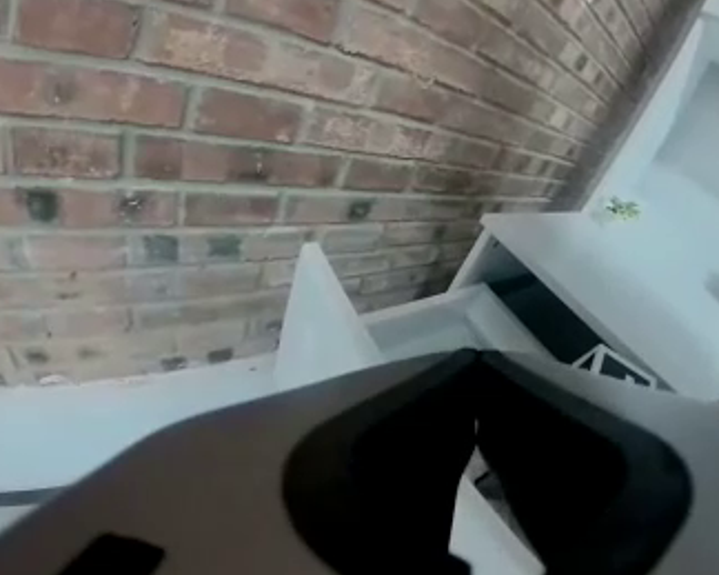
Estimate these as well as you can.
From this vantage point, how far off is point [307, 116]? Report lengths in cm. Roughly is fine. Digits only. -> 35
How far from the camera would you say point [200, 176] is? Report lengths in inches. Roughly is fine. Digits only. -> 14
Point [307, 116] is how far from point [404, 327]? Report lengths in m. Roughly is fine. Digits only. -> 0.29
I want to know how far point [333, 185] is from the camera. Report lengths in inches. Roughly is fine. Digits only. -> 17
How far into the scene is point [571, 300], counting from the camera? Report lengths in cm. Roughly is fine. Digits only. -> 35
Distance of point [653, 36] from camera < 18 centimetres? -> No.
